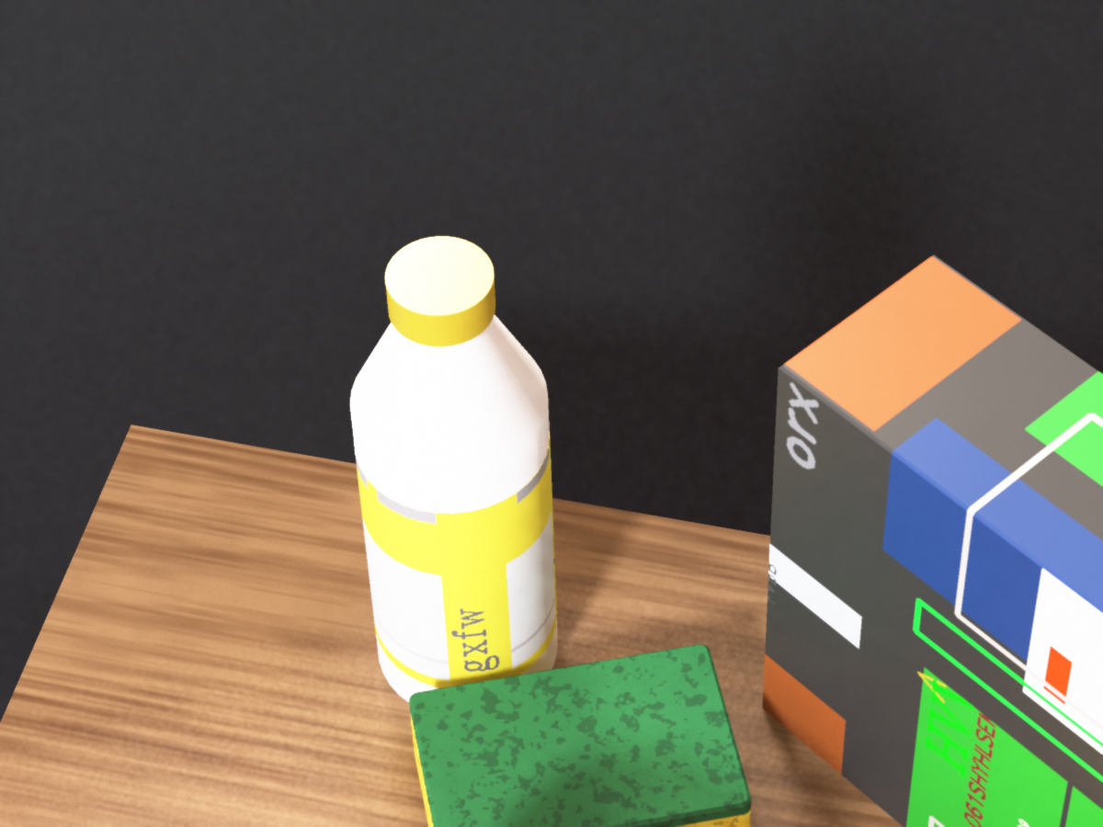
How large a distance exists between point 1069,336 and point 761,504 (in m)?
0.164

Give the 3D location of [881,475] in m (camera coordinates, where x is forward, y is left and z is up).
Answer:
(0.817, -0.089, -0.017)

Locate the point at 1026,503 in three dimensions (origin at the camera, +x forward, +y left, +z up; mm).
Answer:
(794, -124, -23)

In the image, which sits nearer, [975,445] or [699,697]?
[975,445]

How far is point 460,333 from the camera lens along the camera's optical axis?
0.836 meters

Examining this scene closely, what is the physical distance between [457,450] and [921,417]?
0.133 meters

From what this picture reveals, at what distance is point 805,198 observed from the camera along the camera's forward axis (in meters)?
1.291

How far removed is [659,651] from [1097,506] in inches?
7.08

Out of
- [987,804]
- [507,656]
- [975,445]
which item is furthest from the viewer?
[507,656]

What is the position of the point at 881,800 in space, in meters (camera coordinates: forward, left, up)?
(0.920, -0.100, -0.117)

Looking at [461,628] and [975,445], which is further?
[461,628]

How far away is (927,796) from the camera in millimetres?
896

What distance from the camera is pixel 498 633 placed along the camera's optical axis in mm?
920

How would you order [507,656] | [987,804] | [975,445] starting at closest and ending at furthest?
[975,445] → [987,804] → [507,656]

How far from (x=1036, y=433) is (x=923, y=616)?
65 millimetres

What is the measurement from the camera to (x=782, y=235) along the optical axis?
1.305 meters

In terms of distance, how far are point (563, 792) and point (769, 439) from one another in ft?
1.740

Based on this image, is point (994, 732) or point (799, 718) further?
point (799, 718)

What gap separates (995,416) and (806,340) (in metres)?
0.548

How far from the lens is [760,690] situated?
95.4cm

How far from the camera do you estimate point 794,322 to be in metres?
1.349

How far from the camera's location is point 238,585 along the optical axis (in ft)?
3.235

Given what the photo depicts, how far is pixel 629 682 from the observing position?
92.0 cm
